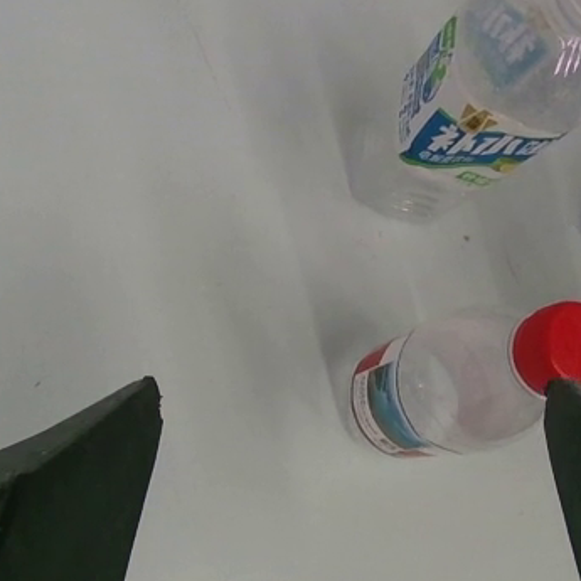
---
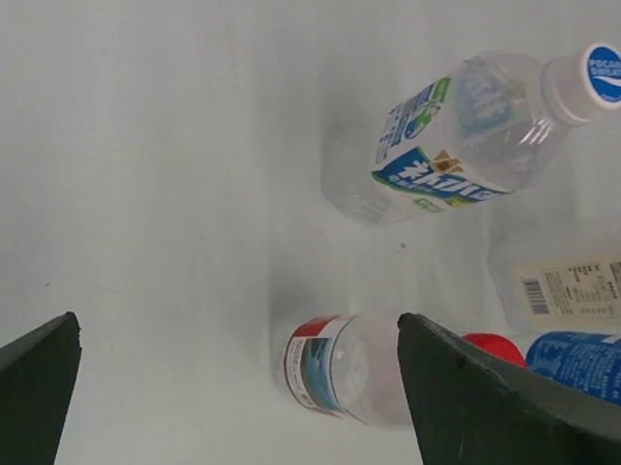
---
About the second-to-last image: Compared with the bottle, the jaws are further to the left in the image.
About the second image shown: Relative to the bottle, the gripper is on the left.
